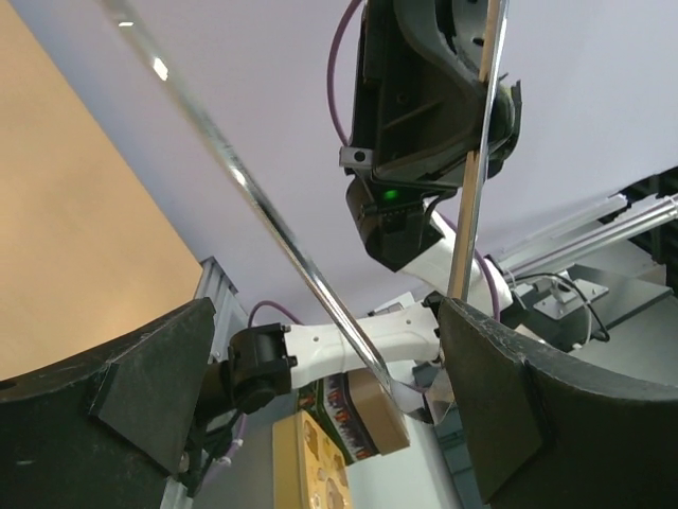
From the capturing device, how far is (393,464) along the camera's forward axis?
7.755 ft

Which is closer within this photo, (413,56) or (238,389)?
(413,56)

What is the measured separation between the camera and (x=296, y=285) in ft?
2.739

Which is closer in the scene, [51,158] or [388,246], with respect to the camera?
[388,246]

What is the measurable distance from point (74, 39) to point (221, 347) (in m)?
0.489

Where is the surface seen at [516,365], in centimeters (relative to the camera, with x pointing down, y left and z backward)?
(2.2, -3.6, -8.5)

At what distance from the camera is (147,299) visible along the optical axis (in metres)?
0.536

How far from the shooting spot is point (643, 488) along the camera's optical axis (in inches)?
2.14

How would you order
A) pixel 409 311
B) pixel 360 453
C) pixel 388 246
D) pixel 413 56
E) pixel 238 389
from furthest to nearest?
pixel 360 453 > pixel 409 311 > pixel 238 389 > pixel 388 246 > pixel 413 56

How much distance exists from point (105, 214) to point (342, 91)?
386 millimetres

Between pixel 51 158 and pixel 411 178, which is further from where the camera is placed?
pixel 51 158

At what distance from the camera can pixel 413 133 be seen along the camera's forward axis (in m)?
0.193

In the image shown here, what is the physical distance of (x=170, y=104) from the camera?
0.625 m

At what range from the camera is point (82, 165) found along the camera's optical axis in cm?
52.1

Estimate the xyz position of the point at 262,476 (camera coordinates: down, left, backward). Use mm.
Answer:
(323, 120, -617)

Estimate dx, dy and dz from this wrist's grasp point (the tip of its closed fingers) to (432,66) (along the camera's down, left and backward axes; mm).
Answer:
(-99, -45, -27)

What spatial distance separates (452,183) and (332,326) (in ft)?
1.065

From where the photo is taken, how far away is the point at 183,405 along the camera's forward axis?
0.120 m

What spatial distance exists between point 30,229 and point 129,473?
0.409m

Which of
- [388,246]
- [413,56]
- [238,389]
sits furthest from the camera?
[238,389]

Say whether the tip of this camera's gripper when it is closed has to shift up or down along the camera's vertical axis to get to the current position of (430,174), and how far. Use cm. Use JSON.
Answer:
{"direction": "up", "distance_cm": 5.7}

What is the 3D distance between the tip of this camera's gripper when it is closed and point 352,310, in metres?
0.736

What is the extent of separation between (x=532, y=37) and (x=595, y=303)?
46.6cm

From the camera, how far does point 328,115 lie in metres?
0.661

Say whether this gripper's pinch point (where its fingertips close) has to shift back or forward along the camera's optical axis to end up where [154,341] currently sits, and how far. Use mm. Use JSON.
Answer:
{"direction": "back", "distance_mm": 47}

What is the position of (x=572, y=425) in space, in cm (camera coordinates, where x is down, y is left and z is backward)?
(2.6, -3.6, -6.4)

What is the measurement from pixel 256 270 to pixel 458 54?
670mm
